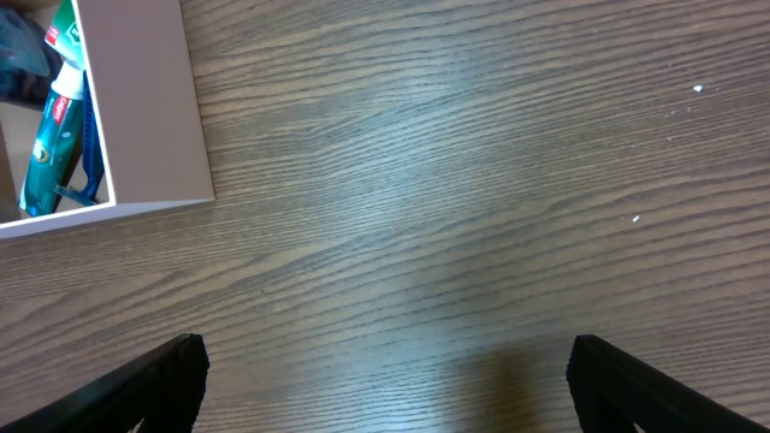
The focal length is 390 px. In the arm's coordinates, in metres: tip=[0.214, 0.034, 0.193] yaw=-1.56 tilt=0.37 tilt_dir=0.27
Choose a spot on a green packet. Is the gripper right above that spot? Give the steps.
Green packet: pixel (63, 36)
Spot straight below the gripper: (409, 242)
Offset right in the image ~ -0.258 m
Offset up in the image ~ 0.152 m
Image right, in the arm's axes = (cos(yaw), sin(yaw)) = (cos(-1.56), sin(-1.56)) = (0.011, -1.000)
Image up, in the arm's axes = (-sin(yaw), cos(yaw)) = (1.000, 0.011)
Move = offset right * image right + offset up * image up = -0.258 * (0.011, -1.000) + 0.152 * (1.000, 0.011) = (0.149, 0.260) m
Target = tip + move = (0.214, 0.034) + (0.149, 0.260) = (0.363, 0.294) m
Length of the move = sqrt(0.149**2 + 0.260**2) = 0.300 m
Lined up (within 0.02 m)? 0.300 >= 0.02, so no
